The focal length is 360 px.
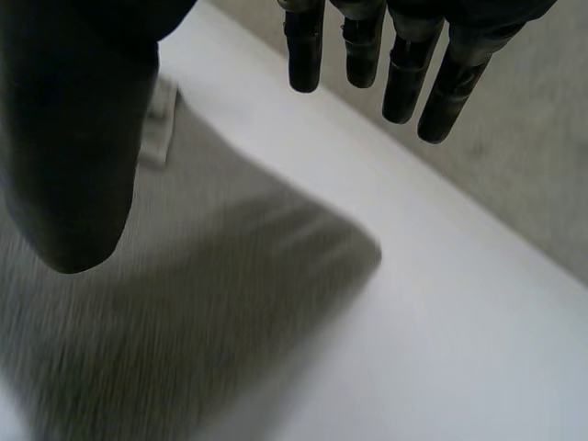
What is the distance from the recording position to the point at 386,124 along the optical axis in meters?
0.700

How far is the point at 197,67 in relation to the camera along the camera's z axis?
480mm

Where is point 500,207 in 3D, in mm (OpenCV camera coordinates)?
(363, -18, 623)

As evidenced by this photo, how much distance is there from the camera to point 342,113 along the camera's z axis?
0.657m

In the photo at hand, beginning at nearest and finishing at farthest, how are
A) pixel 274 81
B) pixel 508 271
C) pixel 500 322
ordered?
pixel 500 322
pixel 508 271
pixel 274 81

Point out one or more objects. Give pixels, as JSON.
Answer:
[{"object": "white label", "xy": [159, 130]}, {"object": "towel", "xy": [184, 303]}]

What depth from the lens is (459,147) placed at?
0.638 metres

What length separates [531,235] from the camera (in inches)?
23.86

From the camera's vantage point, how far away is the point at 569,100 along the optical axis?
539mm

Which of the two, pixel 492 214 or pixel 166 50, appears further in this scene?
pixel 492 214

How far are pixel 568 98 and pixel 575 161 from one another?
0.095m

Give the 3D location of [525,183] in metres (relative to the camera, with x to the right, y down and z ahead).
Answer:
(0.389, -0.057, 0.594)

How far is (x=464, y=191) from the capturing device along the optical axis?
0.650 meters

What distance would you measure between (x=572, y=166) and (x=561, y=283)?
0.595 feet

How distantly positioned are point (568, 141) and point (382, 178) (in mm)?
312

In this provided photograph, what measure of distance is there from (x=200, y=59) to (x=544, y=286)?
0.569m

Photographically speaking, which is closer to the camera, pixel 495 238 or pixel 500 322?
pixel 500 322

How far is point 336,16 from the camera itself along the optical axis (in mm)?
707
